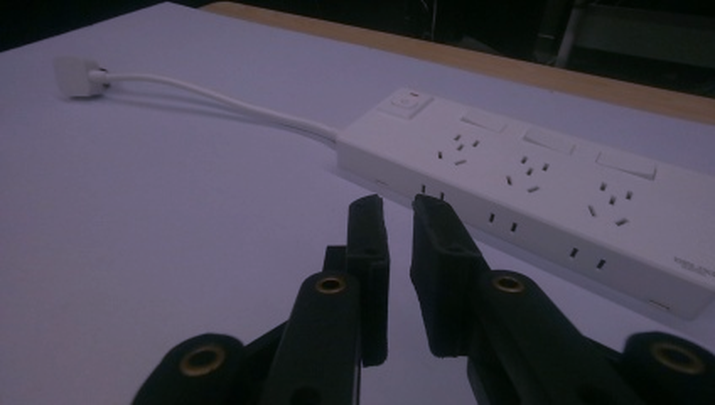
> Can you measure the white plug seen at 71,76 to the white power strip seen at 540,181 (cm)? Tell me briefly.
Roughly 41.4 cm.
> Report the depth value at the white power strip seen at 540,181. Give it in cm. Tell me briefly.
20.4 cm, roughly.
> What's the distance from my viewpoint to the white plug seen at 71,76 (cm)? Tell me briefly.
Around 34.6 cm.
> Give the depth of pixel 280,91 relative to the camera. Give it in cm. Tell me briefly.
35.1 cm from the camera.
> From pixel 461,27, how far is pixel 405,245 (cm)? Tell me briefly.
Roughly 183.1 cm in a straight line.
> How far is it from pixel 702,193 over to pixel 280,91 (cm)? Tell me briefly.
Just about 31.7 cm.
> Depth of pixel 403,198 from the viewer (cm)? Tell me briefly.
The depth is 23.5 cm.
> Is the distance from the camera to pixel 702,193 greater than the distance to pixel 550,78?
No.
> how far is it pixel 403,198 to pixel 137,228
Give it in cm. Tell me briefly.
I'd say 16.7 cm.
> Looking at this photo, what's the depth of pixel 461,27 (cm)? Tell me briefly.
Roughly 175.2 cm.
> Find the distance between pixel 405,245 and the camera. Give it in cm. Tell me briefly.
About 20.7 cm.
